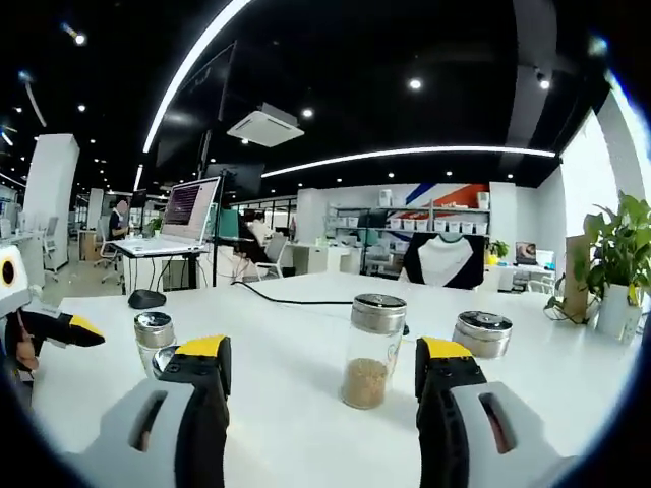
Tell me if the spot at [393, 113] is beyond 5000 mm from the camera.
no

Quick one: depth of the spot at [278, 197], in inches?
216.6 in

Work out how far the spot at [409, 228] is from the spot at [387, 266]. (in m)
1.292 m

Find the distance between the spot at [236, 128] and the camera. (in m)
2.775 m

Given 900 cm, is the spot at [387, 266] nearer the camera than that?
yes

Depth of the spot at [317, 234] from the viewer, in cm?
552.8 cm

